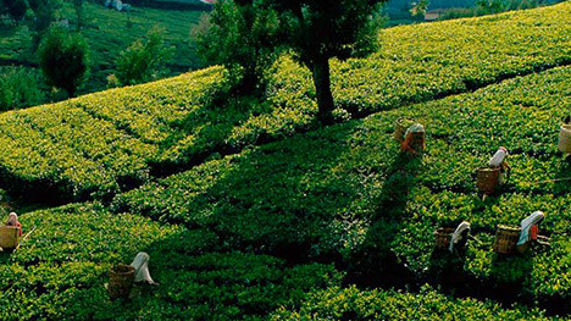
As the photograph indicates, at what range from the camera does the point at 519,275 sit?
19.1 metres

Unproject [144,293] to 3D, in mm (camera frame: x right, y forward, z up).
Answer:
(-4125, 20528, -3902)

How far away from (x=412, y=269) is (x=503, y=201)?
165 inches

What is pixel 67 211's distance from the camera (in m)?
27.8

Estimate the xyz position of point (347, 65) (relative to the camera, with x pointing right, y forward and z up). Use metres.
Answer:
(3.21, 40.52, 5.11)

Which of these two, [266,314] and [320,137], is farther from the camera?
[320,137]

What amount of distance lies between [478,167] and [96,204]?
1436cm

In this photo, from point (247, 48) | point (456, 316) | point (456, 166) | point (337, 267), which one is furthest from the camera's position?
point (247, 48)

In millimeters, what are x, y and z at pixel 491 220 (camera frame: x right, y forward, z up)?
(5872, 21893, -1781)

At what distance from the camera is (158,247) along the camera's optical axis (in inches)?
921

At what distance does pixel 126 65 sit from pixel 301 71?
29172 millimetres

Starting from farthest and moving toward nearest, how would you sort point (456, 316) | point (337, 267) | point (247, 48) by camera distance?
point (247, 48) > point (337, 267) > point (456, 316)

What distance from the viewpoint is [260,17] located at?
1436 inches

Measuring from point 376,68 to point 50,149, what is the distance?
17403 millimetres

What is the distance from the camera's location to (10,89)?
228 ft

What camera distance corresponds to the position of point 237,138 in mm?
32527

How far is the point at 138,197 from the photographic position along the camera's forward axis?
1115 inches

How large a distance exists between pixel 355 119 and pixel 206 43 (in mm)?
14742

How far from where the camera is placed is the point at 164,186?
29081mm

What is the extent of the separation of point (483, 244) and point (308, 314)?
5415mm

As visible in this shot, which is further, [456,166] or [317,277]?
[456,166]

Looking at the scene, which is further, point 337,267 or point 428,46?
point 428,46

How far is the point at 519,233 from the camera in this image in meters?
19.9
